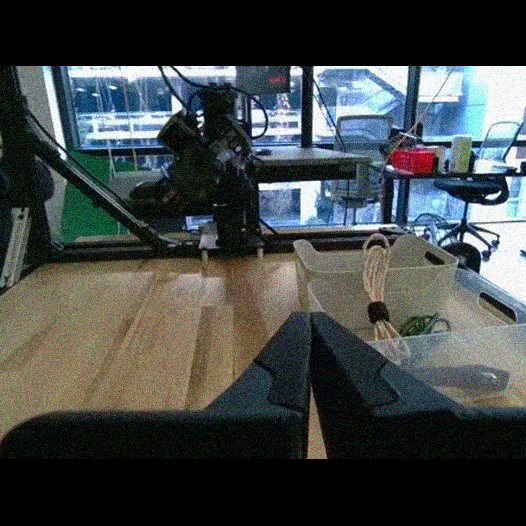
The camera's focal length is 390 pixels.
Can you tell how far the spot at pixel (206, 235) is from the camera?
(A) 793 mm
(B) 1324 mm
A

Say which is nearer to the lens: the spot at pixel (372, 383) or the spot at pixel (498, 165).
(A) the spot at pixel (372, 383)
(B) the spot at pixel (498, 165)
A

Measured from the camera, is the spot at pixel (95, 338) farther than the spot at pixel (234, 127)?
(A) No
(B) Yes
A

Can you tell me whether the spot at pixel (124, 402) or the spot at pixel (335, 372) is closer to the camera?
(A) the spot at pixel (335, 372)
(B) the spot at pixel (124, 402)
A

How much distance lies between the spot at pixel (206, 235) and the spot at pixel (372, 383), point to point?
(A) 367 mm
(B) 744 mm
B

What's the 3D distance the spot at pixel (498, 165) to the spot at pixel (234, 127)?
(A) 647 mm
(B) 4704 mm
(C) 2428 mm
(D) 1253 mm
C

